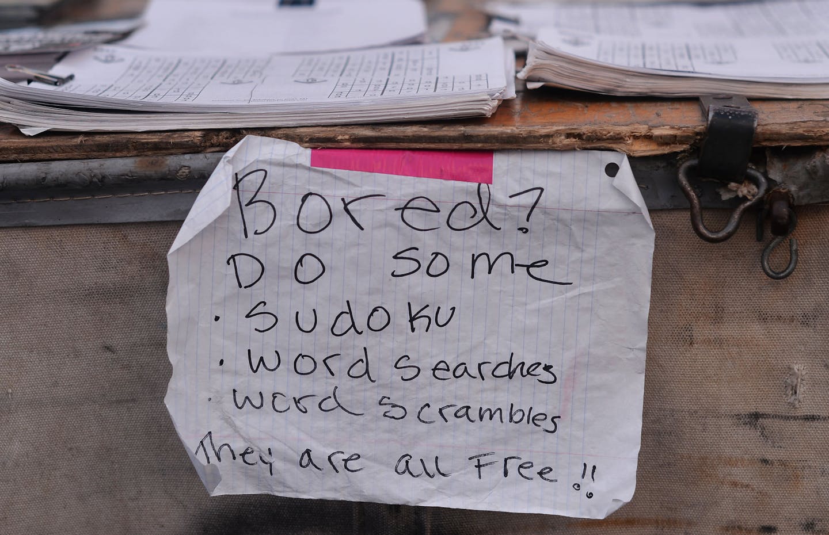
Next, the distance between the rusty metal hardware near (779, 232) and the black metal strap near (727, 137).
A: 61mm B: 32mm C: 9mm D: 17mm
A
If you measured the rusty metal hardware near (779, 232) with a tape, what would you get along its longest side?
A: 160mm B: 90mm C: 51mm
C
Before I do anything, I need to know how wide the metal loop ring near (698, 205) is.
A: 40mm B: 82mm C: 169mm
A
